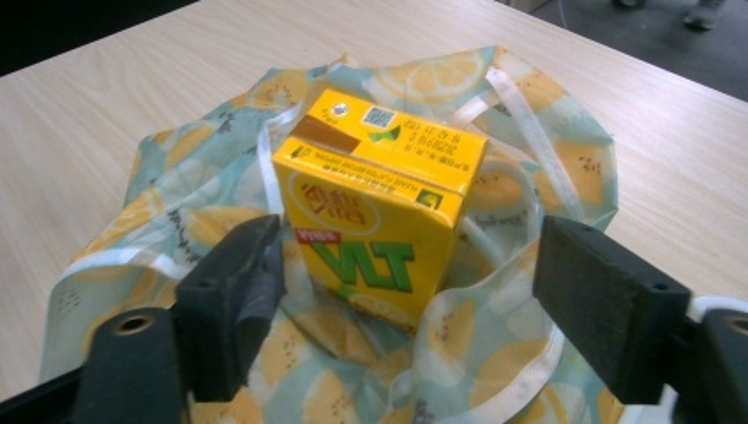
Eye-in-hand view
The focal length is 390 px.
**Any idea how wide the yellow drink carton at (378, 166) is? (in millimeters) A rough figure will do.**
61 millimetres.

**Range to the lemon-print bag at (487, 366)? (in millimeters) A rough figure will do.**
121 millimetres.

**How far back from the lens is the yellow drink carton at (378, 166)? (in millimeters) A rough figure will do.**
123 millimetres.

